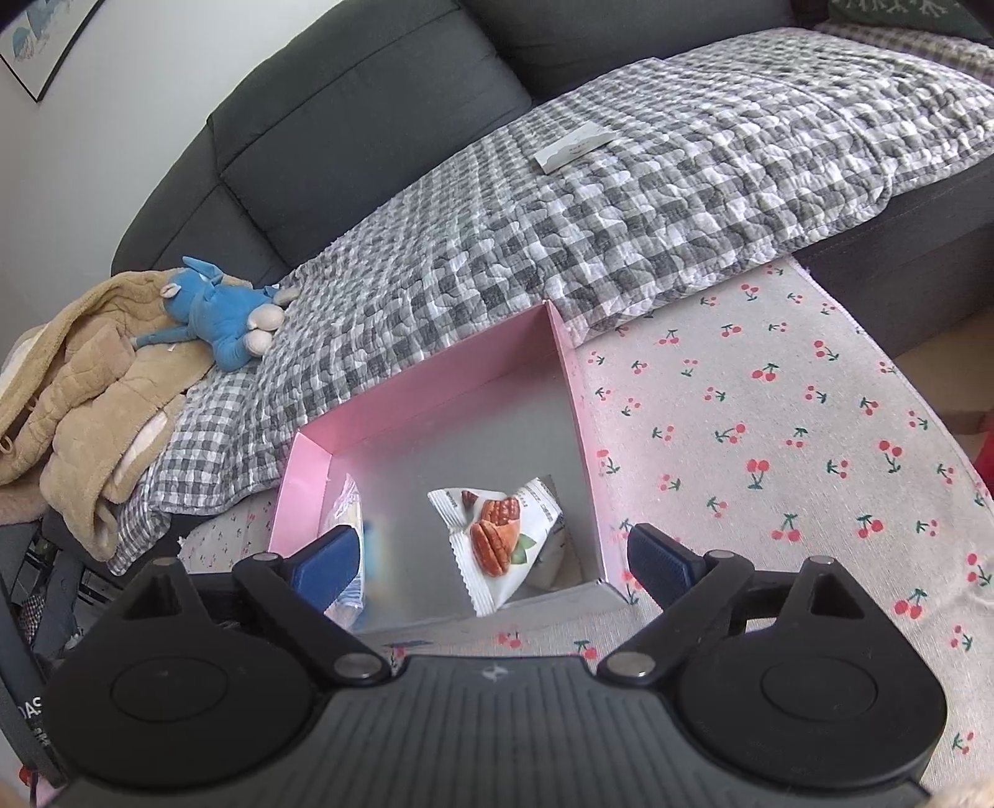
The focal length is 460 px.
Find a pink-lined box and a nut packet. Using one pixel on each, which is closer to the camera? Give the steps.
Pink-lined box: pixel (491, 413), depth ~ 33.6 cm
Nut packet: pixel (498, 534), depth ~ 20.9 cm
Depths: 20.9 < 33.6
Closer to the camera: nut packet
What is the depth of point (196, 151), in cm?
75.8
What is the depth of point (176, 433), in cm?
59.0
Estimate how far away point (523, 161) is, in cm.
46.3
